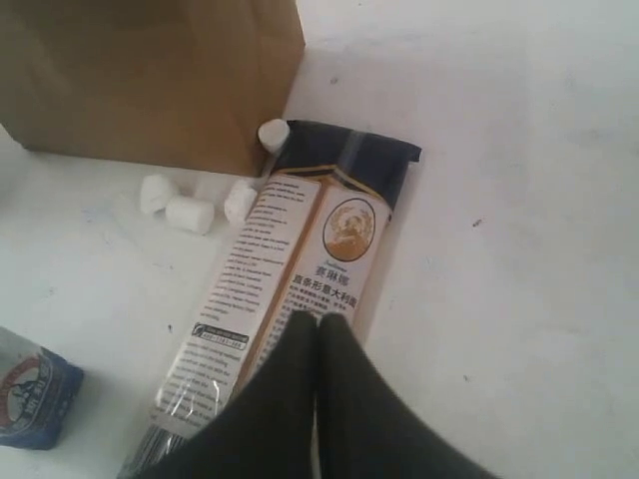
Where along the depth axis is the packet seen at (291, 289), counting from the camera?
roughly 28 cm

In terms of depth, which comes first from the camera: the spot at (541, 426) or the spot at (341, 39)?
the spot at (541, 426)

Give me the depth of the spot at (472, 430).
roughly 26 cm

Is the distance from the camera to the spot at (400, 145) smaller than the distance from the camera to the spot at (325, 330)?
no

